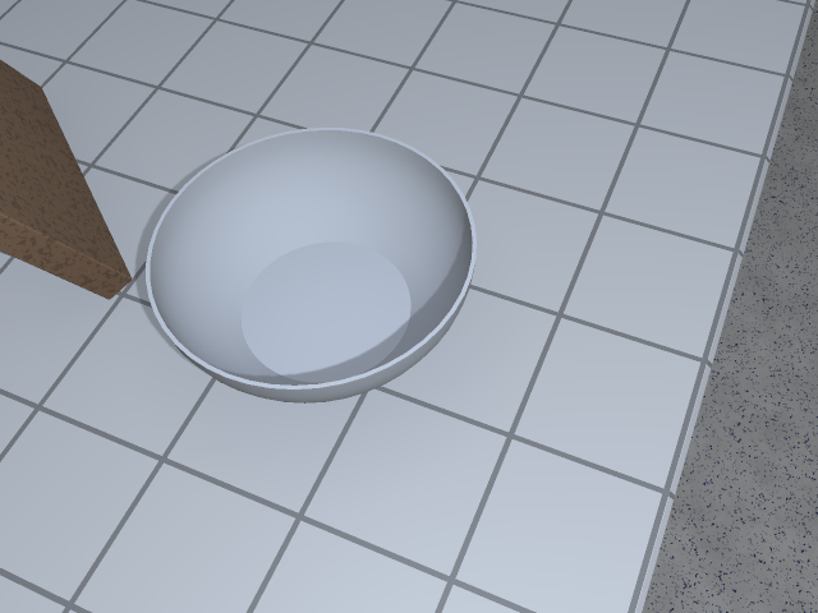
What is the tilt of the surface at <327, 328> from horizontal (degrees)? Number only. 0
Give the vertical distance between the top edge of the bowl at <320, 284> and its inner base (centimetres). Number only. 4.2
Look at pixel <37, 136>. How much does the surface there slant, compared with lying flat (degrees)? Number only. 64
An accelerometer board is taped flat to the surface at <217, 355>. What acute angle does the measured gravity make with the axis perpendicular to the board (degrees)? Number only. 52
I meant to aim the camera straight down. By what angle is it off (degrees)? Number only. 35
